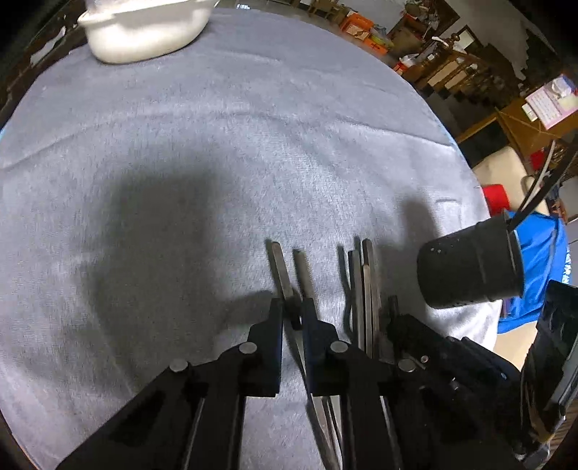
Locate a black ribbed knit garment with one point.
not in view
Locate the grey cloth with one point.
[216, 144]
